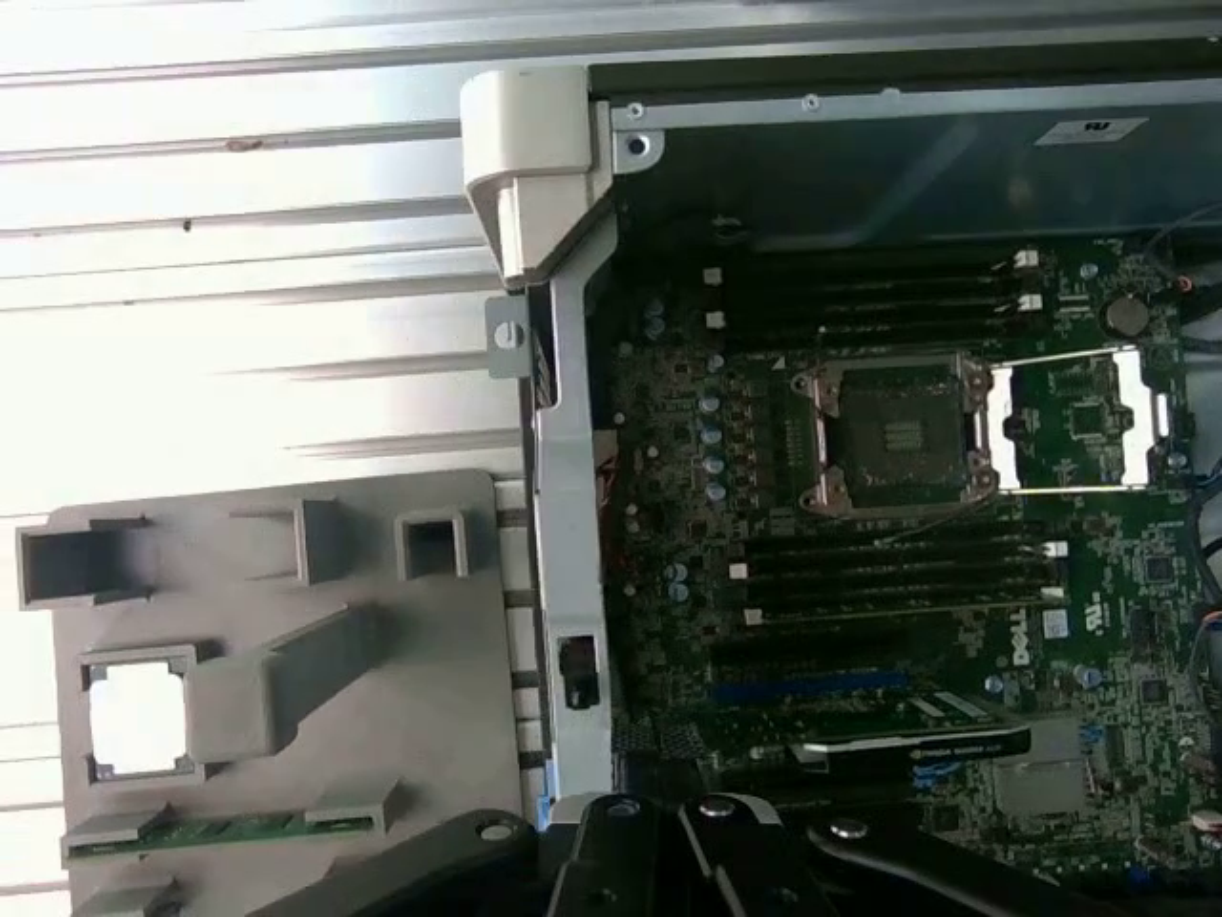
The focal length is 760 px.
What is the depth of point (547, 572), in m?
0.205
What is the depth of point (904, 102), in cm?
21.4
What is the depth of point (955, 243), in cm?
36.3
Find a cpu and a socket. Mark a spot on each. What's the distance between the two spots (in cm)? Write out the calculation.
Cpu: pixel (140, 717), depth ≈ 34.5 cm
Socket: pixel (898, 436), depth ≈ 35.9 cm
Gap in the image plane ≈ 37.8 cm
Depth gap = 35.9 - 34.5 = 1.4 cm
Total distance = √(gap in the image plane² + depth gap²) = √(37.8² + 1.4²) = 37.8 cm
